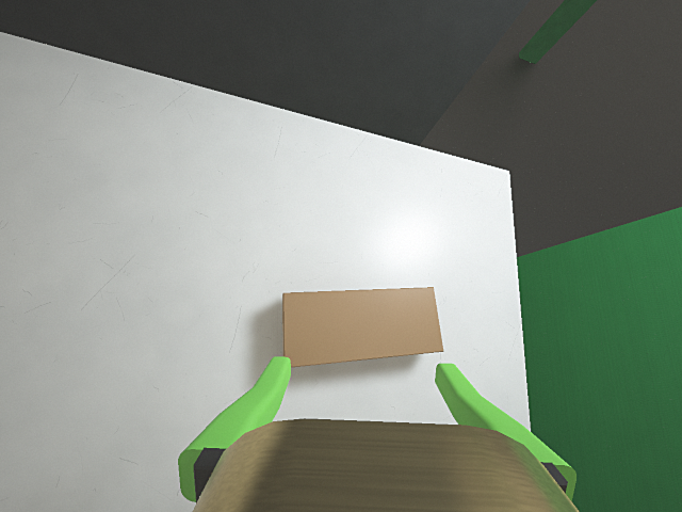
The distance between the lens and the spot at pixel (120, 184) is 0.251m.
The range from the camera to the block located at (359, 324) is 0.231m.
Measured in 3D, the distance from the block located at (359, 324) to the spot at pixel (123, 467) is 0.207m.
